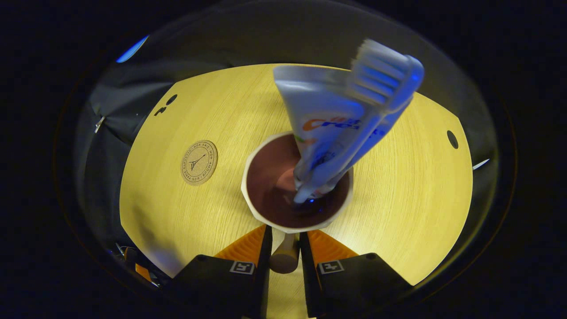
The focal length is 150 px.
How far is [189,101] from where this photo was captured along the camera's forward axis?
29.7 centimetres

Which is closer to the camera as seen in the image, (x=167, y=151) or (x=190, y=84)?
(x=167, y=151)

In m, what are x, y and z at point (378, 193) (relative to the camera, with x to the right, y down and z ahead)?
(0.131, 0.047, 0.159)

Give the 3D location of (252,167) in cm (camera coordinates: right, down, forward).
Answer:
(-2.2, 0.3, 9.7)

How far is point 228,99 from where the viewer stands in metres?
0.264

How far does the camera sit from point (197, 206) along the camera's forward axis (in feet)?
0.643

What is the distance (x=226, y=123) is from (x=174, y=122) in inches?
7.36

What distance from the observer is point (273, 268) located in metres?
0.074

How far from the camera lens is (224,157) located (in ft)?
0.708

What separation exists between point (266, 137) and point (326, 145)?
16.1 cm

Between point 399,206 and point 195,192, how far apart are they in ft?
1.058

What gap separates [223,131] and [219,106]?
0.270 ft

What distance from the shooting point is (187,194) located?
0.675 feet

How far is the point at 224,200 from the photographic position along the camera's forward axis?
19.3cm

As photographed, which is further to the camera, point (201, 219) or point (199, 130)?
point (199, 130)

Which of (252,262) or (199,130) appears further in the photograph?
(199,130)

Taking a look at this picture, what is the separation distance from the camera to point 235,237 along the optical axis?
0.172 meters

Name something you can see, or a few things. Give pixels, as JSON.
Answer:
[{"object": "cup", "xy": [269, 180]}]
